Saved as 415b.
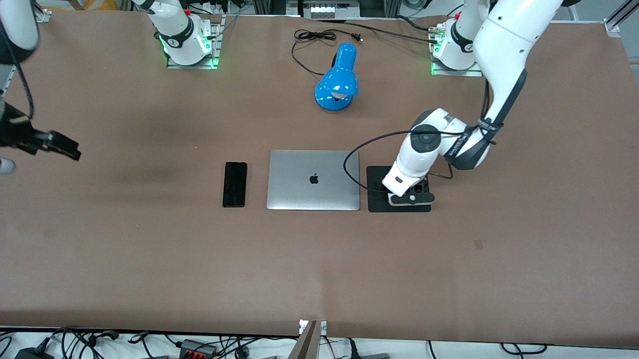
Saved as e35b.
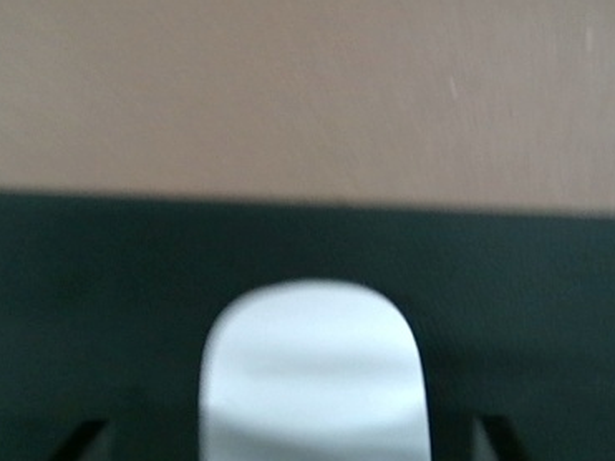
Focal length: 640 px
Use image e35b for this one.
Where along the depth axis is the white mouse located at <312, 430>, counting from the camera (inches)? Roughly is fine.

7

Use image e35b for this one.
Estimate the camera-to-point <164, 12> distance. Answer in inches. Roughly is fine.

7

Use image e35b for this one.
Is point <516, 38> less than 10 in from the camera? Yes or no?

yes

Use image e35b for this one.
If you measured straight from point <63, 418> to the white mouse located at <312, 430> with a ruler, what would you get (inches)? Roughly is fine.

3

